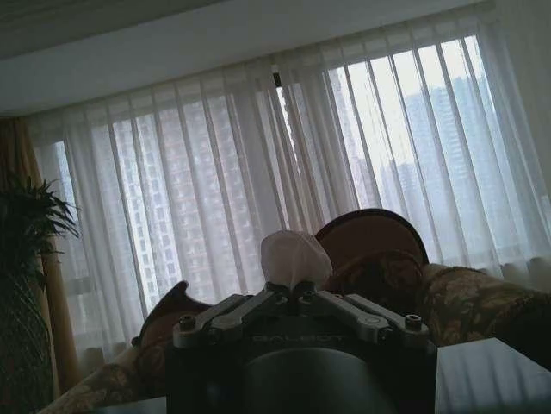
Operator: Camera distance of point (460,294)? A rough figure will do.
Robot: 122 cm
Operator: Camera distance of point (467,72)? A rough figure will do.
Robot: 245 cm
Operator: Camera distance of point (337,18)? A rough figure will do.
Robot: 209 cm
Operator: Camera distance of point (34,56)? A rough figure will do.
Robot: 178 cm
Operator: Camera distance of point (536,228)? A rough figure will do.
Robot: 236 cm
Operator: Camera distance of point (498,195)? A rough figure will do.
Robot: 238 cm
